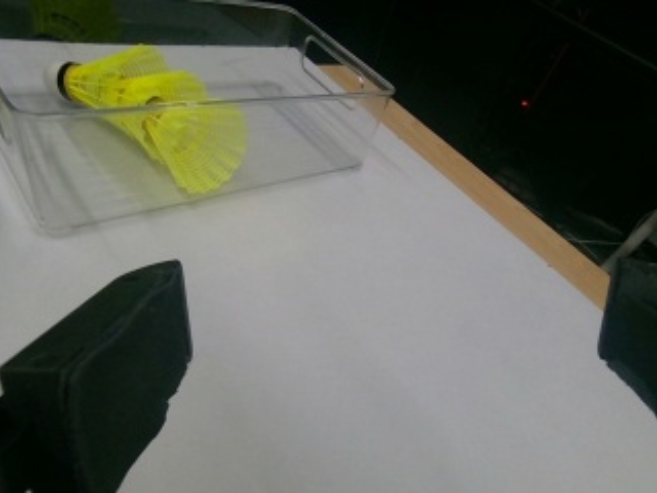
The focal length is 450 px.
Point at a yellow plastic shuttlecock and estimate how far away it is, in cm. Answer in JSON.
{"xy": [191, 136], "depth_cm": 26.2}
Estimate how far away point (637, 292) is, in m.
0.08
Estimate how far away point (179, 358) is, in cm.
8.4
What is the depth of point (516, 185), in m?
1.94
